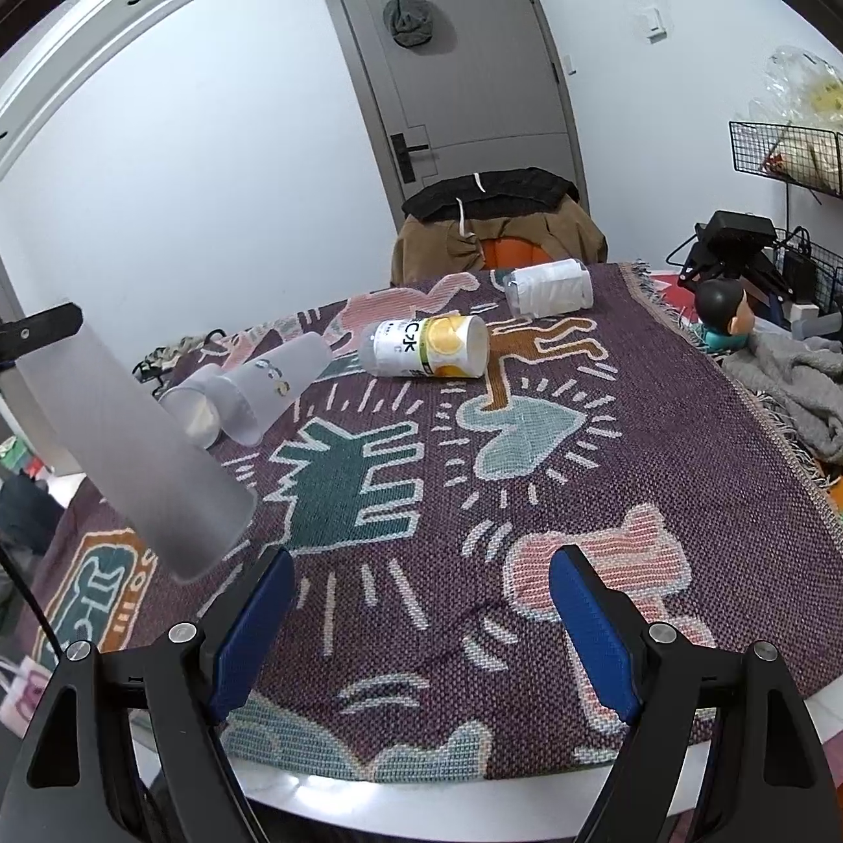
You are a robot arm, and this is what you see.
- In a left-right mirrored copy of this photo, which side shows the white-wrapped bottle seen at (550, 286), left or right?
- left
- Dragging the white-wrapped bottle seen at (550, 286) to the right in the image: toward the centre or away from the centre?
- away from the centre
